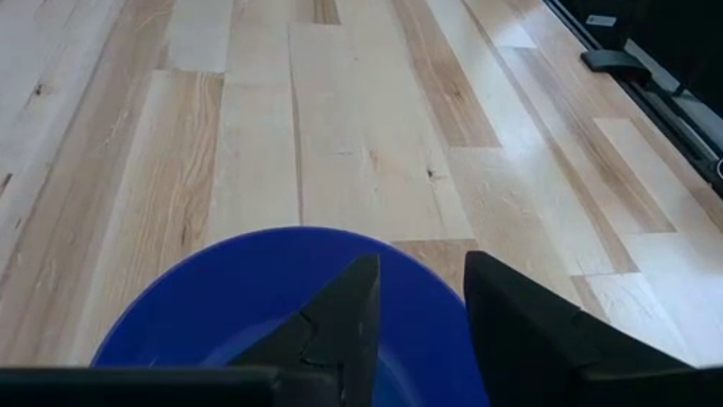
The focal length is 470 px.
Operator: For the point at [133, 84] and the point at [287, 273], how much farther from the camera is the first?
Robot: 11.8 cm
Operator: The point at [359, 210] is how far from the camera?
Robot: 24.8 cm
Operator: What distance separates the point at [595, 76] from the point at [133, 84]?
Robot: 35.7 cm
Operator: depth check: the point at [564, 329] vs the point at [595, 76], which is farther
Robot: The point at [595, 76]
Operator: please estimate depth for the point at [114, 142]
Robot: 25.9 cm
